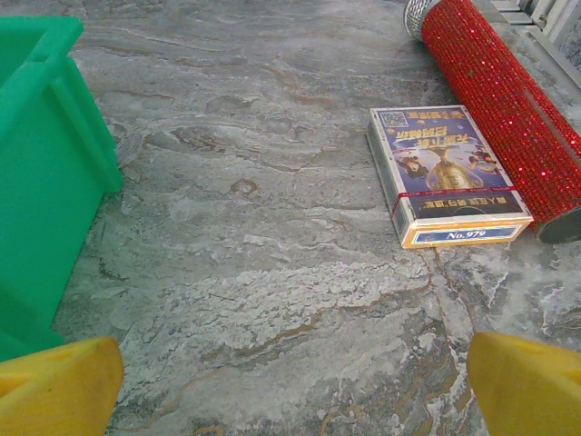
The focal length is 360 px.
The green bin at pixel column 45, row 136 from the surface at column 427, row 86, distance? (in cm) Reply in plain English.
Straight-line distance, the green bin at pixel column 45, row 136 to the surface at column 427, row 86: 24.0 centimetres.
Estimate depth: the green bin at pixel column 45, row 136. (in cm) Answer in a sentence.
The depth of the green bin at pixel column 45, row 136 is 13.6 centimetres.
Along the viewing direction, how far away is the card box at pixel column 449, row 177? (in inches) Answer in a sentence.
Measured from the camera, the card box at pixel column 449, row 177 is 7.1 inches away.
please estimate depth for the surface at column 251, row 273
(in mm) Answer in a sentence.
In camera coordinates, the surface at column 251, row 273 has a depth of 168 millimetres.
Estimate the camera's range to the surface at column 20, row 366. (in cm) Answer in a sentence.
The surface at column 20, row 366 has a depth from the camera of 7.4 centimetres.
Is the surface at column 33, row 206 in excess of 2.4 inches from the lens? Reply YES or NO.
YES
